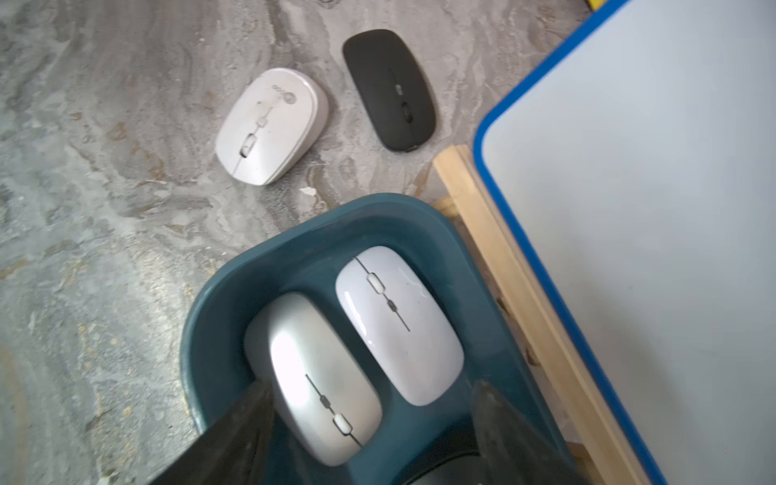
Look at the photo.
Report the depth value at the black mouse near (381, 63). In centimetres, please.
Approximately 23.9cm
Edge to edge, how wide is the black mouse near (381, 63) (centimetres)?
Approximately 5.6cm
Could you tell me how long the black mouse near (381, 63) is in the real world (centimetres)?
Approximately 11.2cm
